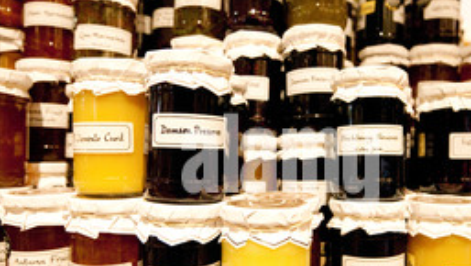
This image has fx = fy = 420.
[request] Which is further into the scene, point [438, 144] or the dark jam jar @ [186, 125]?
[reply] point [438, 144]
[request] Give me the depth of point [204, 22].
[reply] 18.2 inches
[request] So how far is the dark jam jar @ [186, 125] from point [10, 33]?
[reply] 12.2 inches
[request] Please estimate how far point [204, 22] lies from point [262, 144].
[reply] 6.5 inches
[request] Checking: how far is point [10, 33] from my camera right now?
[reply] 18.4 inches
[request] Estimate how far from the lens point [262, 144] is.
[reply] 16.1 inches
